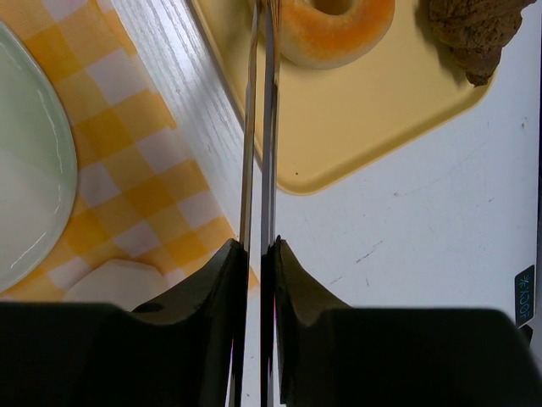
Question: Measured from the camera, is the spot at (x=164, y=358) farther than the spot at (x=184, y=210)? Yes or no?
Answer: no

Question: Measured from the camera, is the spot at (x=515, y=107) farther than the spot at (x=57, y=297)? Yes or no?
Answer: yes

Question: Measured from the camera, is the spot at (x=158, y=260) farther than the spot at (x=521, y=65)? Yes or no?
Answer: no

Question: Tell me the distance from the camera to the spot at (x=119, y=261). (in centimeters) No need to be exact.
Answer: 24 centimetres

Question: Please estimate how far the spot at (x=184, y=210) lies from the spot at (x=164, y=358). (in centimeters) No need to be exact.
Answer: 20 centimetres

